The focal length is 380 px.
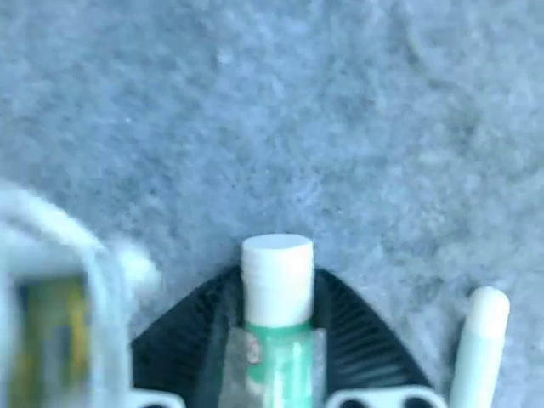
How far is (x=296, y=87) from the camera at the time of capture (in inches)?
4.32

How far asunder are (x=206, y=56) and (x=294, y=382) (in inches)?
3.64

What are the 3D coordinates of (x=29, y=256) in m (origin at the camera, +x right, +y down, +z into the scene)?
(-0.066, 0.014, 0.100)

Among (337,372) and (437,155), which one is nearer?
(337,372)

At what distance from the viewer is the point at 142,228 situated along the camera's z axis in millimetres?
113

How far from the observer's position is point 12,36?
0.101 metres

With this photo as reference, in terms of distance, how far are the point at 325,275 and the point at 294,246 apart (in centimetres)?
2.0

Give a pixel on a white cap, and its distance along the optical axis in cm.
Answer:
(276, 256), 10.2 cm

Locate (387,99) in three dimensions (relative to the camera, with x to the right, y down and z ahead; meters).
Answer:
(0.031, -0.031, 0.112)

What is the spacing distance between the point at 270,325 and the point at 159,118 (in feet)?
0.214

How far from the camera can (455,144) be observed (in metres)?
0.116

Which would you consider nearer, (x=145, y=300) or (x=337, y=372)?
(x=337, y=372)

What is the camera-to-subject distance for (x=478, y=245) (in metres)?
0.123

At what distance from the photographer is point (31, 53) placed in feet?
0.335

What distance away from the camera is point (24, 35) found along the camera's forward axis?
10.1 centimetres

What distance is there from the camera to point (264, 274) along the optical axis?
0.338 feet

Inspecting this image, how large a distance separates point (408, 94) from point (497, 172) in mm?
37
